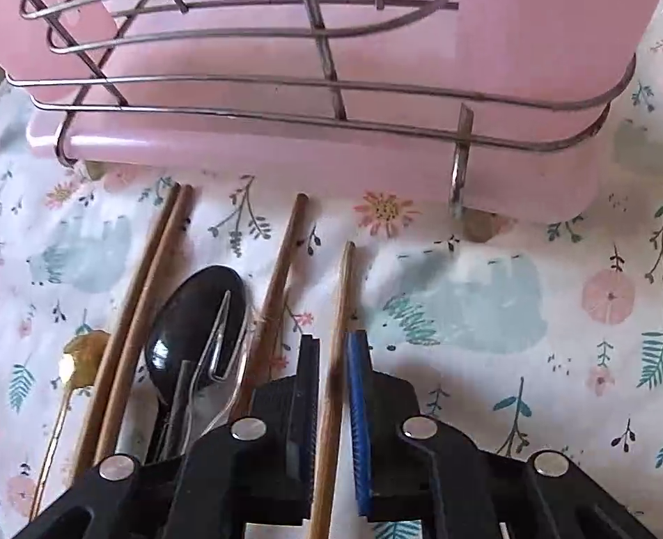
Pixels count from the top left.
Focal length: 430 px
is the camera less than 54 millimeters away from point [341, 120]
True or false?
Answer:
false
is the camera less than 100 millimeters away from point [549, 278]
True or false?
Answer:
false
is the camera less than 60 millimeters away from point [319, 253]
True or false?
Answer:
false
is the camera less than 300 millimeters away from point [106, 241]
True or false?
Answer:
true
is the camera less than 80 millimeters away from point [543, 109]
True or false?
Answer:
false
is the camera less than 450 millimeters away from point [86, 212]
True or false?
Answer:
true
